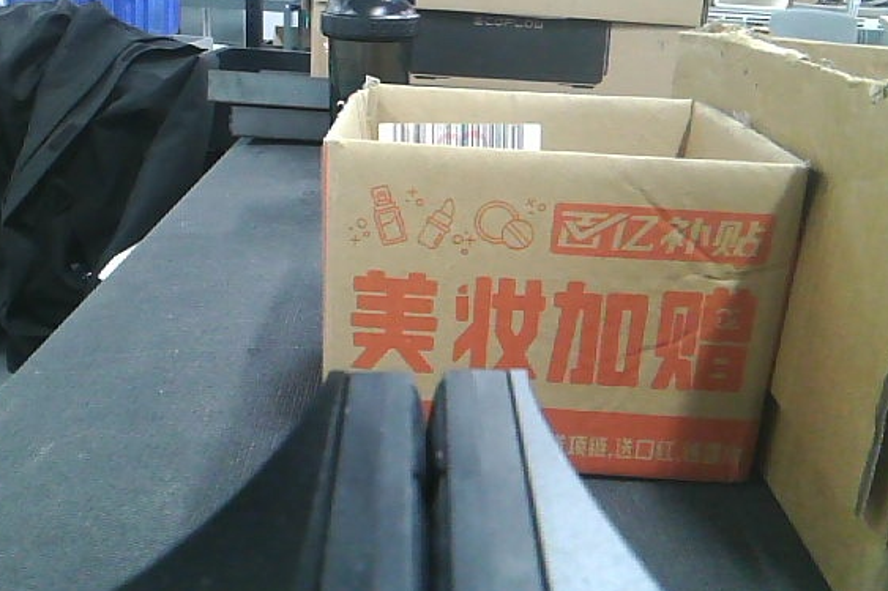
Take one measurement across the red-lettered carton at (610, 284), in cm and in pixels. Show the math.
Real span: about 20.0 cm
Endpoints: (325, 265), (784, 296)
Apparent span = sqrt((784 - 325)^2 + (296 - 265)^2) = 460 px
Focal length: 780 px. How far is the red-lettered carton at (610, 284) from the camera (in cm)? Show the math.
Distance from the camera = focal length * real span / apparent span = 780 * 20.0 / 460 = 33.9 cm
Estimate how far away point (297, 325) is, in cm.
48.9
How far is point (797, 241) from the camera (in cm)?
33.4
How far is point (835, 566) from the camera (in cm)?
29.7
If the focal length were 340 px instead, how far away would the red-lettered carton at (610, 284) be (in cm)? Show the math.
Distance from the camera = focal length * real span / apparent span = 340 * 20.0 / 460 = 14.8 cm
